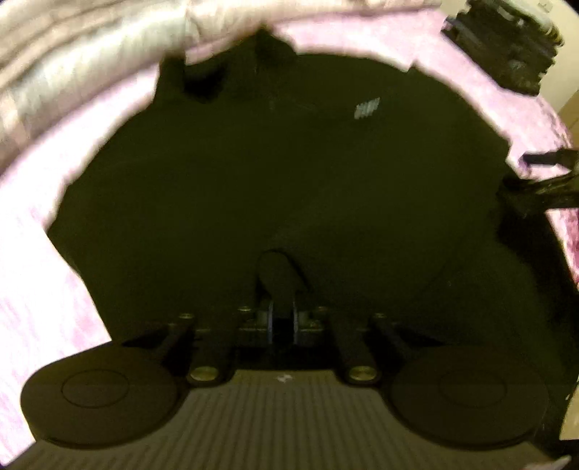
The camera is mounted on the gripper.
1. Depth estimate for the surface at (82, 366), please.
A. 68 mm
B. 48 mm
B. 48 mm
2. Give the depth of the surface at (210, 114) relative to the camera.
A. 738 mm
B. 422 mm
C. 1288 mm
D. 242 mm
D. 242 mm
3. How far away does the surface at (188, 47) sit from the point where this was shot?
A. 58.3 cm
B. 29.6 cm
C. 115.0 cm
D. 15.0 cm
B. 29.6 cm
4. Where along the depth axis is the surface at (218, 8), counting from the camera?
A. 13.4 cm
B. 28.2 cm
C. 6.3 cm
B. 28.2 cm
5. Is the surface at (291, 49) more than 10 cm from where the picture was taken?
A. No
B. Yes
B. Yes
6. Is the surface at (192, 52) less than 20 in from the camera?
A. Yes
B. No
A. Yes
